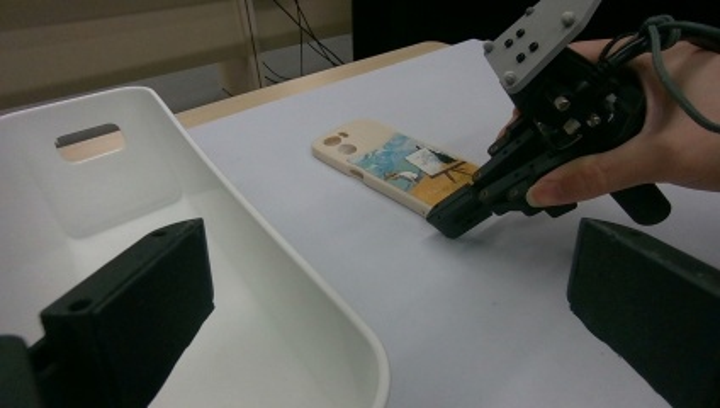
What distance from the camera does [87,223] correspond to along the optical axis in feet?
0.912

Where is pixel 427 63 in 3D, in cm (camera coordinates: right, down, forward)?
(10.5, -21.7, 56.8)

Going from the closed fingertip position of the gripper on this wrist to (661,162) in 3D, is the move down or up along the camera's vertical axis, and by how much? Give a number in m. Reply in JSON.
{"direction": "up", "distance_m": 0.027}

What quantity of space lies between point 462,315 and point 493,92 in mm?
350

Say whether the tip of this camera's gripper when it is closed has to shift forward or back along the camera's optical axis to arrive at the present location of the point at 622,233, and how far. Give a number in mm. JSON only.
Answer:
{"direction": "back", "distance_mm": 39}

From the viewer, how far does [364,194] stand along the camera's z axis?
1.056 ft

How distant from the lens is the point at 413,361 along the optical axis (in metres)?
0.206

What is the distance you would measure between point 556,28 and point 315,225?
0.201 meters

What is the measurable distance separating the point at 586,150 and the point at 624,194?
2.56 inches

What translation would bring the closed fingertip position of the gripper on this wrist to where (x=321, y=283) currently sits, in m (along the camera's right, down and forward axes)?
(-0.023, 0.020, 0.016)

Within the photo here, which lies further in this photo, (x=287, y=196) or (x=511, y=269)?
(x=287, y=196)

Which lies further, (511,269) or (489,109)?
(489,109)

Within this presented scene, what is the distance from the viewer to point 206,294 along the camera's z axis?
0.090m

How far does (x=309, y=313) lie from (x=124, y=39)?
1626 mm

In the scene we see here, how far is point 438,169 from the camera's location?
328 millimetres

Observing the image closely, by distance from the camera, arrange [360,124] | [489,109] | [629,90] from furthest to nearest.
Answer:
[489,109], [360,124], [629,90]

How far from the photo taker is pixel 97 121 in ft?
0.833

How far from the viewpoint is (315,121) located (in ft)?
1.406

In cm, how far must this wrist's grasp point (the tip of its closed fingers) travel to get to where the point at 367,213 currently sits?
19.0

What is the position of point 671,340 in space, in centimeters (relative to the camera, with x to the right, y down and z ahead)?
(5.4, 2.4, 6.3)

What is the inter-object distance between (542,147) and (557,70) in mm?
69

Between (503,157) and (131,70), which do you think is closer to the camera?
(503,157)

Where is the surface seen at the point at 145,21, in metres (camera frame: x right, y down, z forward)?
(-0.802, -0.686, 1.369)

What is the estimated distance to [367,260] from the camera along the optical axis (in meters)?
0.263

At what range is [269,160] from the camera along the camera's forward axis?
0.364 metres

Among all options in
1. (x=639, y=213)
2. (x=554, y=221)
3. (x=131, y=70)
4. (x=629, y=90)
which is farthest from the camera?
(x=131, y=70)

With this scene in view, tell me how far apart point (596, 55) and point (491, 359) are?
0.173 m
